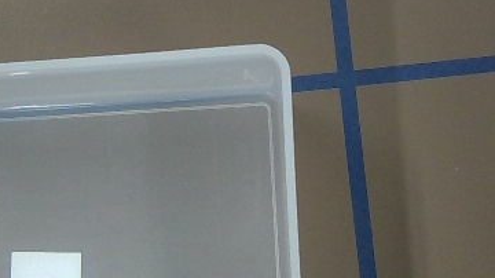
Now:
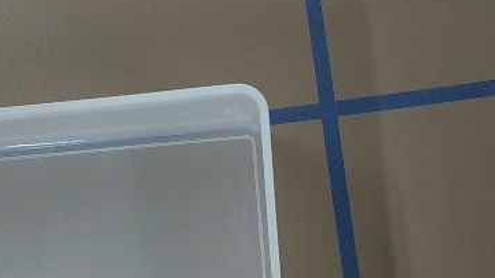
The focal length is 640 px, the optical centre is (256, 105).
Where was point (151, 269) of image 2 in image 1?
[162, 234]
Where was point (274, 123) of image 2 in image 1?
[293, 90]
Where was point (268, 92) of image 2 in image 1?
[290, 56]
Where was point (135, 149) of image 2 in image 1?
[148, 113]
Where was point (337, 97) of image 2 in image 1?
[356, 66]
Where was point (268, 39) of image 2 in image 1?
[287, 5]
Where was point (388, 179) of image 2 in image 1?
[405, 151]
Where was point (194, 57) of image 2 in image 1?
[210, 21]
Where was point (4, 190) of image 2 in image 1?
[14, 151]
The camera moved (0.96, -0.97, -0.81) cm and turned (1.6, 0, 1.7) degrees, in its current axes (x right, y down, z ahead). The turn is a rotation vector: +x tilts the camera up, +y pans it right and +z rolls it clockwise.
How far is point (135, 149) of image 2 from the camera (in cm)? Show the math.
Match in image 1: (148, 113)
Lens distortion: small
Without the rotation = (148, 113) rotated by (-1.6, 0, -1.7) degrees = (148, 134)
Disparity in y = 134 - 149 = -15 px
Pixels from centre = 134 - 105 = 29 px
Depth = (focal length * move down - pixels from centre * move ahead) / disparity = (640 * (-0.97) - 29 * (-0.81)) / (-15) = (-620.8 - (-23.49)) / (-15) = -597.31 / (-15) = 39.8 cm
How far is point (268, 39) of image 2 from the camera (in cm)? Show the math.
Match in image 1: (287, 5)
Lens distortion: small
Without the rotation = (287, 5) rotated by (-1.6, 0, -1.7) degrees = (284, 22)
Disparity in y = 22 - 39 = -17 px
Pixels from centre = 22 - 105 = -83 px
Depth = (focal length * move down - pixels from centre * move ahead) / disparity = (640 * (-0.97) - (-83) * (-0.81)) / (-17) = (-620.8 - 67.23) / (-17) = -688.03 / (-17) = 40.5 cm
